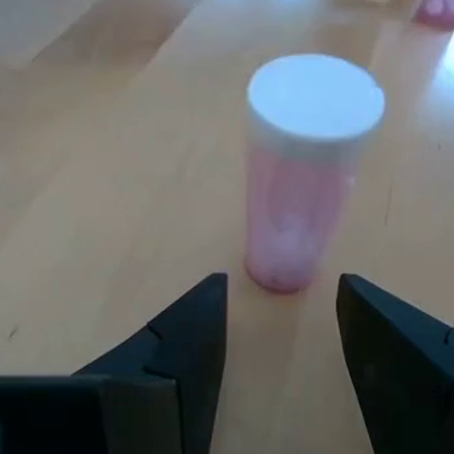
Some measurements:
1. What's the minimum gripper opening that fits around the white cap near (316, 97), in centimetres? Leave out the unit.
2.6
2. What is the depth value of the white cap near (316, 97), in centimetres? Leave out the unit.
8.2
